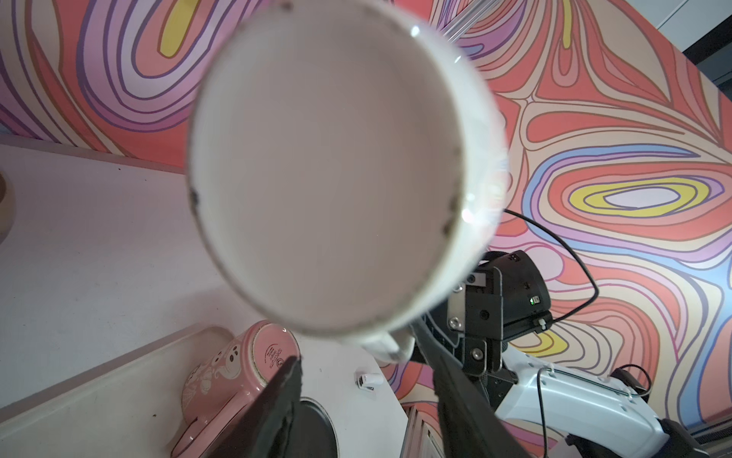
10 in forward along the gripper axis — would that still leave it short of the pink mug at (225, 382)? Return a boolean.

False

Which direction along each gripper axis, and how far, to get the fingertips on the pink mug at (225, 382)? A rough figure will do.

It's 15 cm left, 18 cm down and 12 cm forward.

